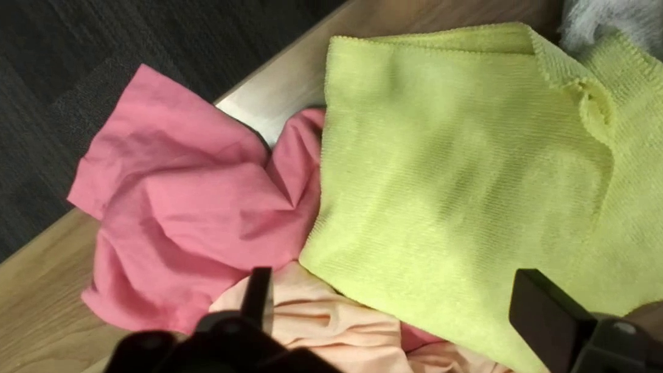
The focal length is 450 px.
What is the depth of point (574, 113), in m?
0.219
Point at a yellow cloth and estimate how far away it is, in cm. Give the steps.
Pixel: (509, 156)
Endpoints: (490, 357), (523, 25)
Size in pixels = √((523 - 490)² + (357 - 25)²) = 334 px
True size ≈ 18.6 cm
Distance from the camera = focal length × true size / size in pixels = 450 × 18.6 / 334 = 25.1 cm
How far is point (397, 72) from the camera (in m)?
0.251
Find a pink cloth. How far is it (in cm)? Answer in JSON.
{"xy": [203, 204], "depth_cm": 26.0}
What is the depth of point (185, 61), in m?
1.006
